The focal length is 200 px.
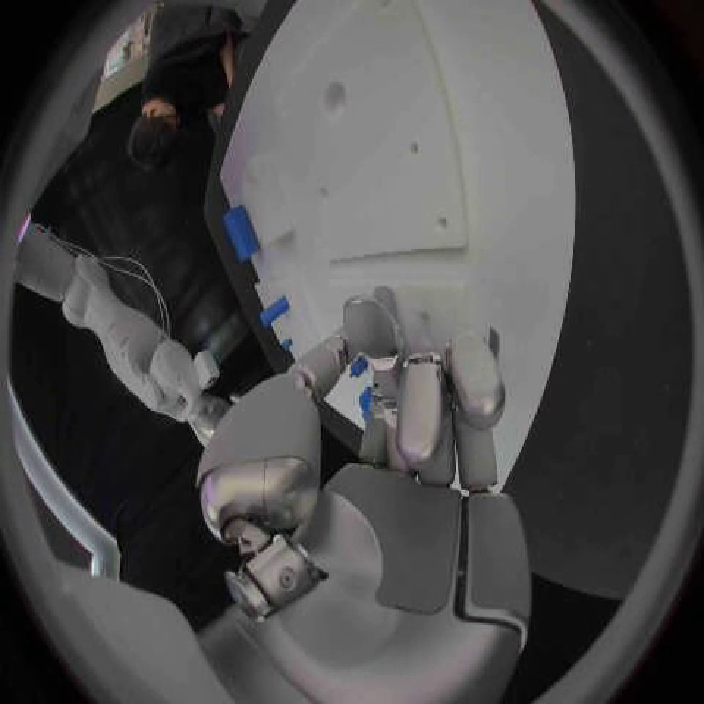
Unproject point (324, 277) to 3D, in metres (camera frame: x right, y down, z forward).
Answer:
(-0.028, -0.056, 0.178)

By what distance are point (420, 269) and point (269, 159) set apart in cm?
15.2

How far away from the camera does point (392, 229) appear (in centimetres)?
10.0

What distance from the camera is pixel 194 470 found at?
37.82 inches

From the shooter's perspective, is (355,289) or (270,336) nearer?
(355,289)

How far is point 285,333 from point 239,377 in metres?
1.131

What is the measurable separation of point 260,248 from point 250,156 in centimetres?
10.6

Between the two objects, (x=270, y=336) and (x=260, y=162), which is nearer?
(x=260, y=162)

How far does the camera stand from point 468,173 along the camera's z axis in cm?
6.5

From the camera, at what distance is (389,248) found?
107 millimetres

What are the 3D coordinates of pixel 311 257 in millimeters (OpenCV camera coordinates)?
(-40, -72, 176)

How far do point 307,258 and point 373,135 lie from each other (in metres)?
0.120

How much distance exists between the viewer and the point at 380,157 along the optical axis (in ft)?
0.266

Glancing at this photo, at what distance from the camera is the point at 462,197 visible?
2.79 inches

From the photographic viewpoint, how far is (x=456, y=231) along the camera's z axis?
0.077 m

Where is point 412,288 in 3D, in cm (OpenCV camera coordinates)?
(3.3, -3.0, 11.1)

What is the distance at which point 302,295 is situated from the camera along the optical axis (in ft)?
0.717

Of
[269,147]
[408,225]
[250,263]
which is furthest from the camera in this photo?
[250,263]

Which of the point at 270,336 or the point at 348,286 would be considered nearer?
the point at 348,286

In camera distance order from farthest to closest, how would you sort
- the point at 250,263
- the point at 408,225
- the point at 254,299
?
the point at 254,299 → the point at 250,263 → the point at 408,225

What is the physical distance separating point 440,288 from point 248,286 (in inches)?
17.28

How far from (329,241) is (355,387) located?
0.517 ft

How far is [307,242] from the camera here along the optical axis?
0.169 metres
